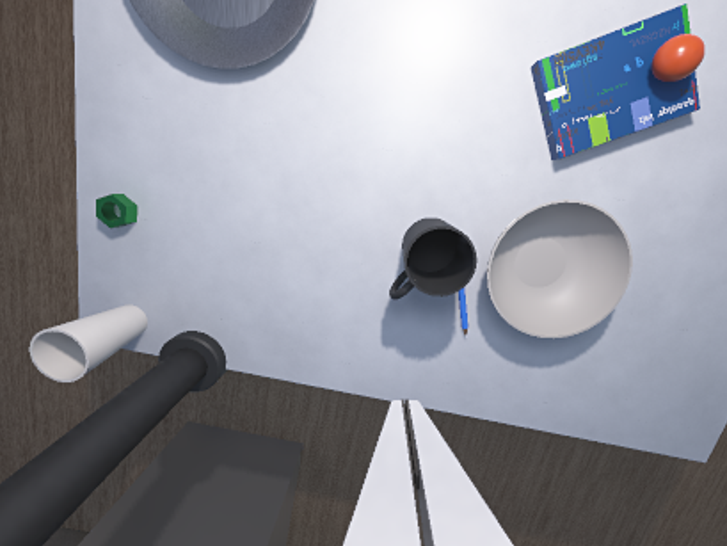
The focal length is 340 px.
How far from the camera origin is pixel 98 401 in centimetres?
142.8

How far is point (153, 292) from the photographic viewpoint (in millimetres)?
501

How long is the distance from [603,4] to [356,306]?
1.528 ft

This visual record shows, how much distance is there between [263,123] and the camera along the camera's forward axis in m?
0.430

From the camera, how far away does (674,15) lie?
1.114 ft

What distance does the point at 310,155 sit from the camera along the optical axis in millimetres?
434

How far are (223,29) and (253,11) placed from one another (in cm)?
4.1

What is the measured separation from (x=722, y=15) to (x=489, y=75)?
0.870ft

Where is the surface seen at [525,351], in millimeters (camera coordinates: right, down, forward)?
(236, 113, 470)

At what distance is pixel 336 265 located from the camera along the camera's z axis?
0.466 m

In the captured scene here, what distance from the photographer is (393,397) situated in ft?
1.664

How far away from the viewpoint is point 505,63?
0.386m

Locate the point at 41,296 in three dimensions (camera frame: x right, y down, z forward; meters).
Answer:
(-1.180, 0.085, 1.334)

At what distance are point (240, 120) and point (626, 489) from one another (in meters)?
1.870

